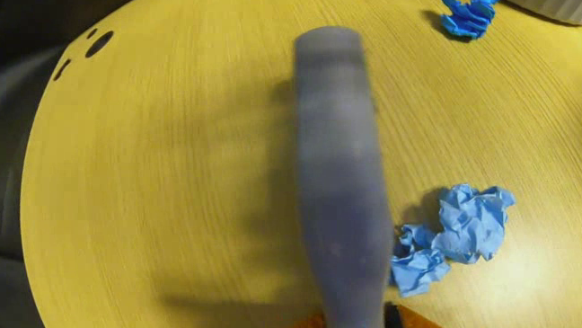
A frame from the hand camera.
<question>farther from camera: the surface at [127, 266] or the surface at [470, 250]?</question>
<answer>the surface at [127, 266]</answer>
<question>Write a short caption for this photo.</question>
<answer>Crumpled blue paper on a wooden tabletop</answer>
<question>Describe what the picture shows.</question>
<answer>A blurry grey-blue rod-like object stands out in front of a yellowish wood-grain table with crumpled pieces of blue paper on it.</answer>
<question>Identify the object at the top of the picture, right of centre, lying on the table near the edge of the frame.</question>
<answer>It is a crumpled piece of blue paper.</answer>
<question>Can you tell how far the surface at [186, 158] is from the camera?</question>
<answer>18.1 cm</answer>
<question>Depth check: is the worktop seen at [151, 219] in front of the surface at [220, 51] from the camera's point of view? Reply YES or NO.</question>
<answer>YES</answer>
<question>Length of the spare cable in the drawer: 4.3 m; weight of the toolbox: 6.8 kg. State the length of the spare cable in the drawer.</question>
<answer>The spare cable in the drawer is 4.3 m long.</answer>
